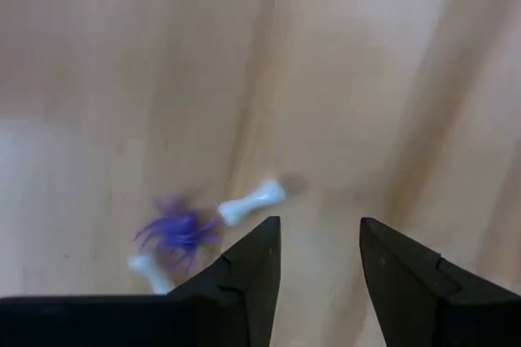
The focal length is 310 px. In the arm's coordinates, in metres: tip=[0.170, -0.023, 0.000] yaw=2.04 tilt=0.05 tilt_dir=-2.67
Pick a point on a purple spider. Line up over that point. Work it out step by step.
Purple spider: at (177, 230)
Where the gripper would land: (319, 215)
Gap right in the image ≈ -0.057 m
Gap up in the image ≈ -0.006 m
Image right, in the arm's axes = (cos(yaw), sin(yaw)) = (cos(2.04), sin(2.04)) = (-0.452, 0.892)
Image up, in the arm's axes = (-sin(yaw), cos(yaw)) = (-0.892, -0.452)
Move = gap right × image right + gap up × image up = -0.057 × (-0.452, 0.892) + (-0.006) × (-0.892, -0.452) = (0.031, -0.048) m
New position = tip + move = (0.170, -0.023) + (0.031, -0.048) = (0.201, -0.071) m
Length of the move = √(0.031² + (-0.048)²) = 0.057 m
Lined up before moving (within 0.02 m)? 0.057 ≥ 0.02, so no
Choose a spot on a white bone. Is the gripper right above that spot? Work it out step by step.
White bone: at (252, 200)
Where the gripper would land: (319, 215)
Gap right in the image ≈ -0.025 m
Gap up in the image ≈ 0.007 m
Image right, in the arm's axes = (cos(yaw), sin(yaw)) = (cos(2.04), sin(2.04)) = (-0.452, 0.892)
Image up, in the arm's axes = (-sin(yaw), cos(yaw)) = (-0.892, -0.452)
Move = gap right × image right + gap up × image up = -0.025 × (-0.452, 0.892) + 0.007 × (-0.892, -0.452) = (0.005, -0.025) m
New position = tip + move = (0.170, -0.023) + (0.005, -0.025) = (0.175, -0.048) m
Length of the move = √(0.005² + (-0.025)²) = 0.025 m
Lined up (within 0.02 m)? 0.025 ≥ 0.02, so no
